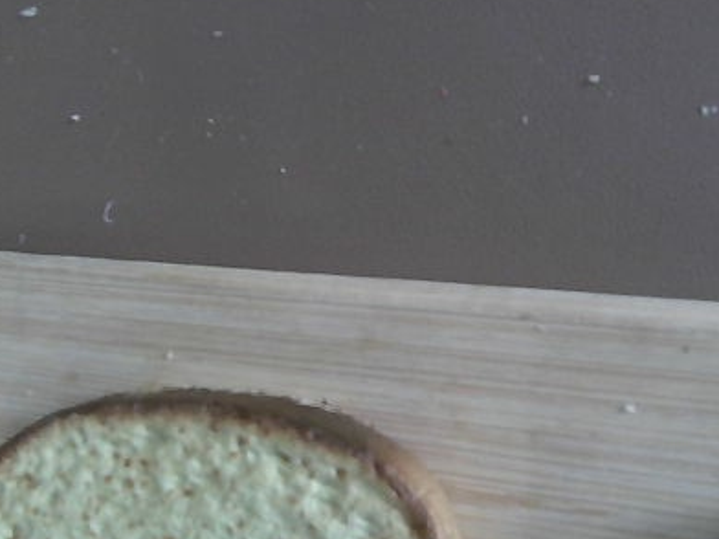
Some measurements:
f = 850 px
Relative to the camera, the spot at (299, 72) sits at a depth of 18.8 cm.
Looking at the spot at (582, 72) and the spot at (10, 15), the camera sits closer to the spot at (582, 72).
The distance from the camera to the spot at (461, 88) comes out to 17.8 cm.
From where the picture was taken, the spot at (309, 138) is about 18.8 cm away.
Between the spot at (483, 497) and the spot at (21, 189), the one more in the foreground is the spot at (483, 497).
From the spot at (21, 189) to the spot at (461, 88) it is 11.0 cm.
